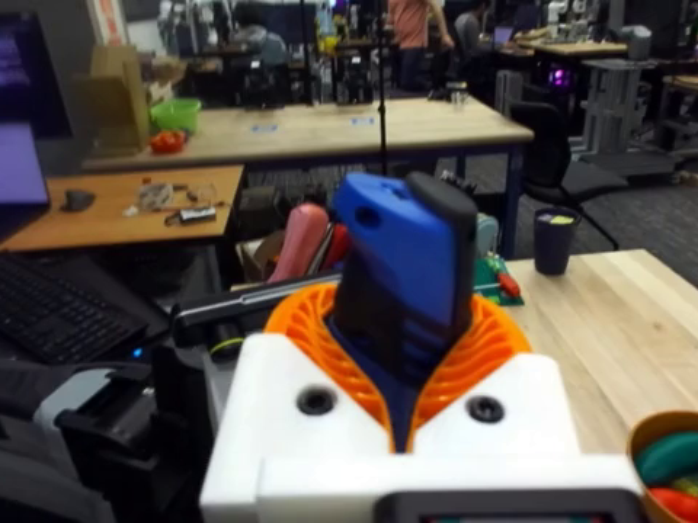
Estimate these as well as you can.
From the lens, the surface at (x=112, y=111) is about 2.6 meters away.
Measured in 3D, the distance from the surface at (x=687, y=453) to the surface at (x=53, y=217) is 1.9 meters.
The photo places the surface at (x=53, y=217) at a depth of 1.9 meters.
The distance between the camera and the surface at (x=658, y=22) comes out to 4.6 meters.
The camera sees the surface at (x=687, y=453) at a depth of 0.5 meters.
